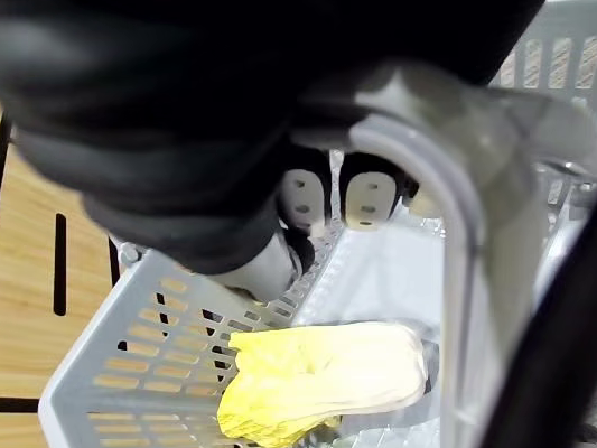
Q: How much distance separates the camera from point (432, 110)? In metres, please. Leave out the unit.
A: 0.058
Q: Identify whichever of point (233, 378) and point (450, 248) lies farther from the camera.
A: point (233, 378)
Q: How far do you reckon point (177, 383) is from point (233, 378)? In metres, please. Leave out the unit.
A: 0.054
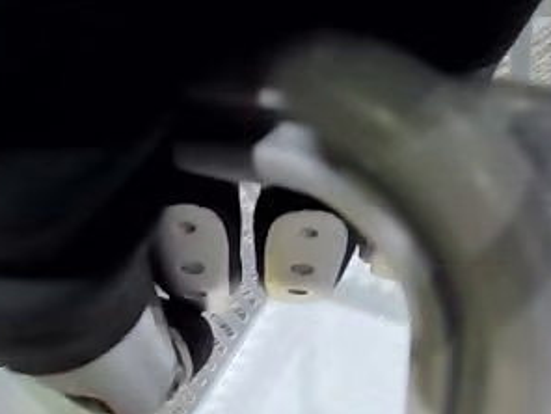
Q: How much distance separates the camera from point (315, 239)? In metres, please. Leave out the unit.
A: 0.095
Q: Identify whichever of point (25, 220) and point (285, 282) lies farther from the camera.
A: point (285, 282)
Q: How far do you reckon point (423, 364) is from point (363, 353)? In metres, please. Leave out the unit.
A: 0.297
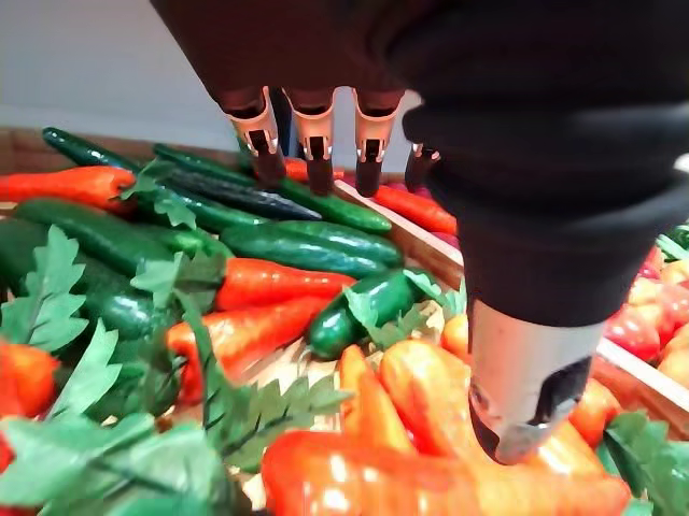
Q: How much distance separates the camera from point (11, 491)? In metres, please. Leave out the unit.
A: 0.082
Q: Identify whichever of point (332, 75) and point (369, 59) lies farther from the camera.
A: point (332, 75)
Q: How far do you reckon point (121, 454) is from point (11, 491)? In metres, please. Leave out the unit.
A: 0.025
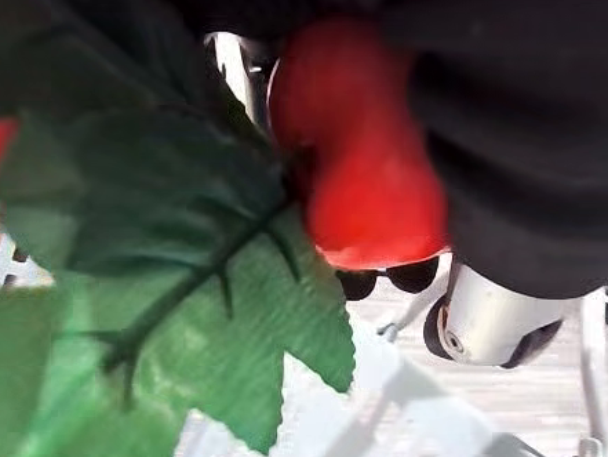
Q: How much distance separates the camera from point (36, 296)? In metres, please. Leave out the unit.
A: 0.066
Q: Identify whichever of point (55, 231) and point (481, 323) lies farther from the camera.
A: point (481, 323)
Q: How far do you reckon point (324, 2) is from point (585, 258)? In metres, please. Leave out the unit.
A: 0.058
